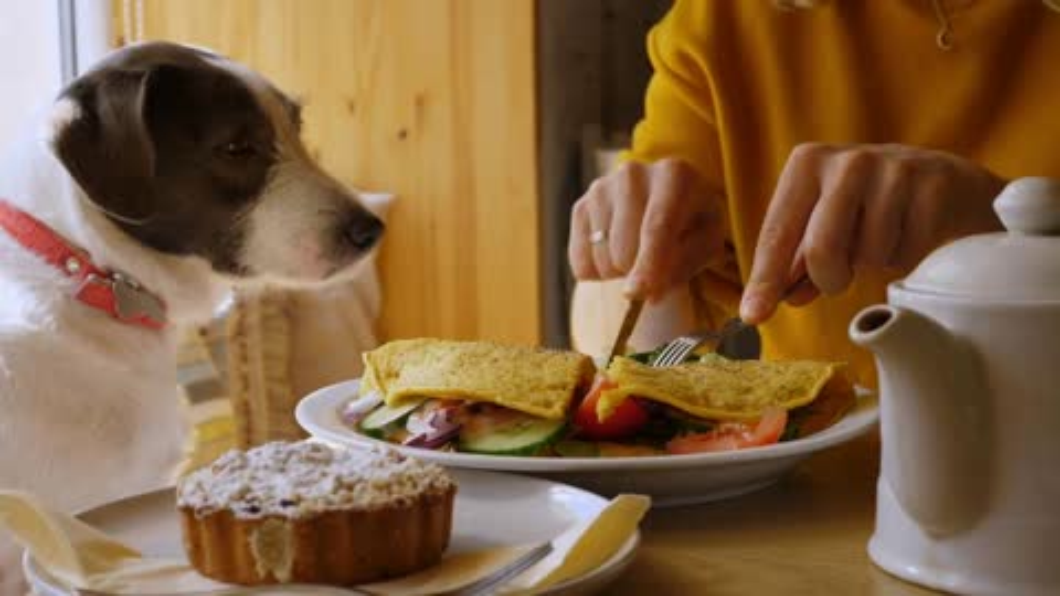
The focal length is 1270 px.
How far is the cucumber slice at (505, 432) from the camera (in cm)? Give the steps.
Edge pixels: (459, 433), (559, 433)
True size ≈ 5.2 cm
Size in pixels = 559 − 459 = 100 px
Depth = focal length × true size / size in pixels = 1270 × 5.2 / 100 = 66.0 cm
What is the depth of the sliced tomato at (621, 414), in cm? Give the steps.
Edge pixels: (585, 394), (639, 429)
True size ≈ 3.4 cm
Size in pixels = √((639 − 585)² + (429 − 394)²) = 64 px
Depth = focal length × true size / size in pixels = 1270 × 3.4 / 64 = 67.5 cm
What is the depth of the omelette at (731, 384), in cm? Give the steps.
Edge pixels: (605, 389), (825, 386)
True size ≈ 12.0 cm
Size in pixels = √((825 − 605)² + (389 − 386)²) = 220 px
Depth = focal length × true size / size in pixels = 1270 × 12.0 / 220 = 69.3 cm
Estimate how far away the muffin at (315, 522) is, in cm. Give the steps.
Edge pixels: (176, 501), (454, 501)
True size ≈ 11.1 cm
Size in pixels = 454 − 176 = 278 px
Depth = focal length × true size / size in pixels = 1270 × 11.1 / 278 = 50.7 cm
